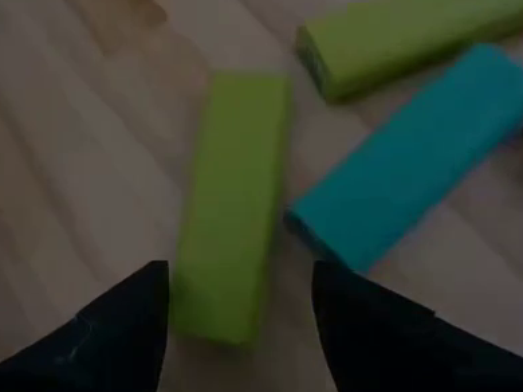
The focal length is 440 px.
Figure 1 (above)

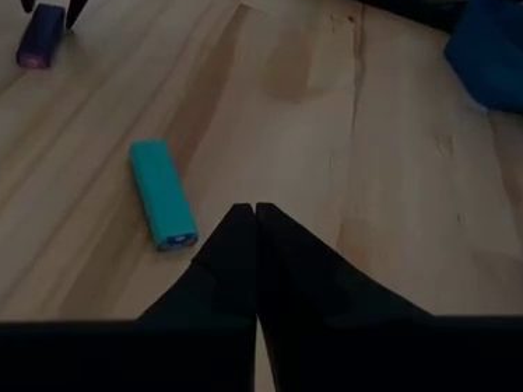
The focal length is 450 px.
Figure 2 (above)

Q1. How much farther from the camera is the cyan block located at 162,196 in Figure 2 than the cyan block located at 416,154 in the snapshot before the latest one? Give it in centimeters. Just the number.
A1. 15.9

